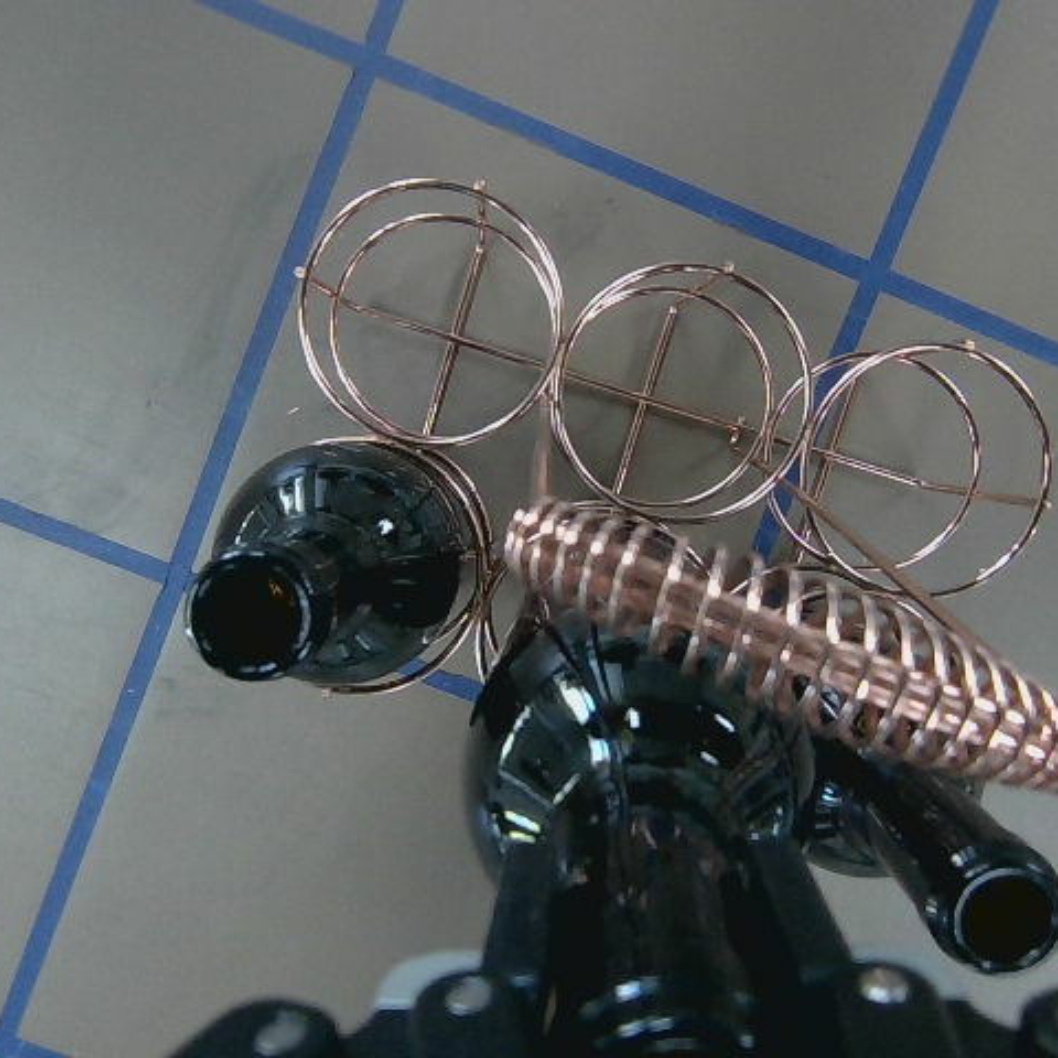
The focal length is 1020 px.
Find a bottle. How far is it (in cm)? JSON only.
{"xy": [340, 571], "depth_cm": 23.0}
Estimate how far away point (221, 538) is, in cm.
28.8
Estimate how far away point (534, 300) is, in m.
0.445
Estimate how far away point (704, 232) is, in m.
0.444
